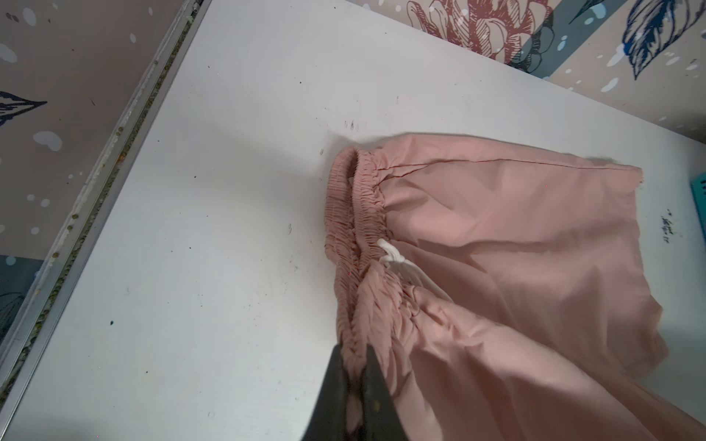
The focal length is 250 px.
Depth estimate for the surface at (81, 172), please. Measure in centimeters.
30cm
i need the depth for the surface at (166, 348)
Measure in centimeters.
25cm
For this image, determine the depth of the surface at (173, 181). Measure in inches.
11in
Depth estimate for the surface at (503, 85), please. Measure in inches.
17in
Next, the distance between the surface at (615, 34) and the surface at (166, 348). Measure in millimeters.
752mm
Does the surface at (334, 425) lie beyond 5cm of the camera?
yes
